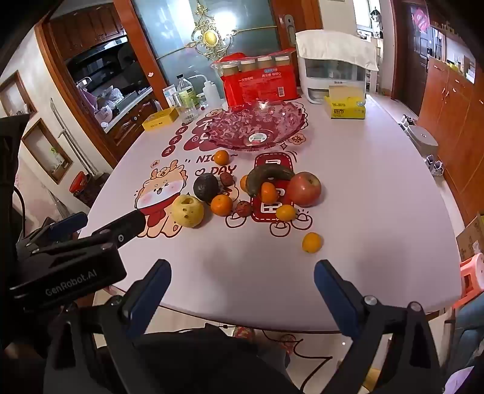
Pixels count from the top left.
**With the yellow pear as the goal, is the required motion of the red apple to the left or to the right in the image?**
left

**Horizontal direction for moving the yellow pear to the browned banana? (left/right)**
right

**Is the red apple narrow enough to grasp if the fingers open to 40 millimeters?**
no

